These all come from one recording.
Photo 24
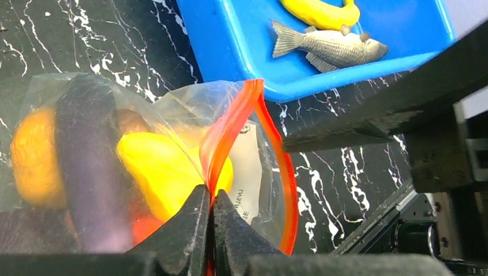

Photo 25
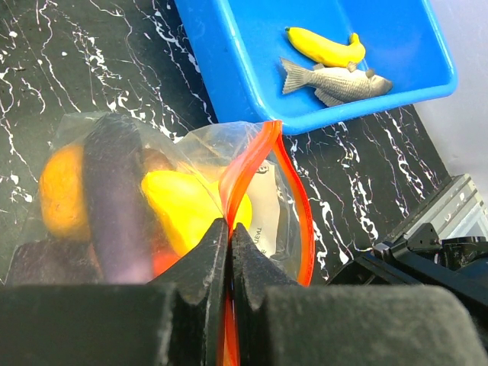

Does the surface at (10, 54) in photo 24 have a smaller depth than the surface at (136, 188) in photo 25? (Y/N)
N
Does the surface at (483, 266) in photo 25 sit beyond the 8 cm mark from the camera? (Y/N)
Y
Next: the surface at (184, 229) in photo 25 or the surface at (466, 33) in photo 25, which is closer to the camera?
the surface at (184, 229) in photo 25
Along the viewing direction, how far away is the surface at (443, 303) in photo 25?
3.3 cm
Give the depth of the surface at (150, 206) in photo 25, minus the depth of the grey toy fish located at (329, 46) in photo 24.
-26.9 cm
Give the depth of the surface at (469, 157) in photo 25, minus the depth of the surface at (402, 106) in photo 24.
49.8 cm
